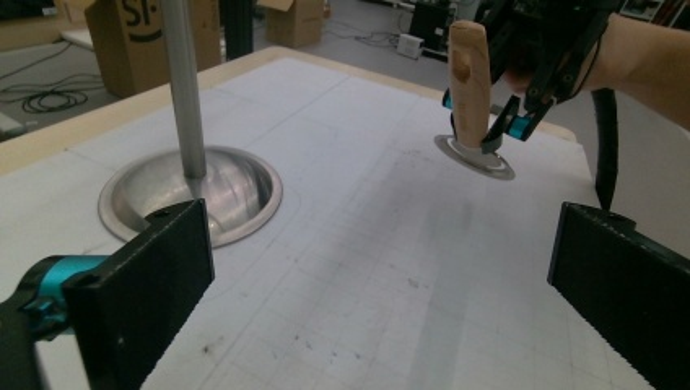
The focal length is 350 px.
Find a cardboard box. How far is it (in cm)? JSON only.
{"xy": [295, 36], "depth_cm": 268.4}
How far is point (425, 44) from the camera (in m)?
2.993
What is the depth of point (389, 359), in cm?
21.5
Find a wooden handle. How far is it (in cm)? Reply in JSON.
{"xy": [467, 59], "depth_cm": 19.5}
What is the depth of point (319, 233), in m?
0.293
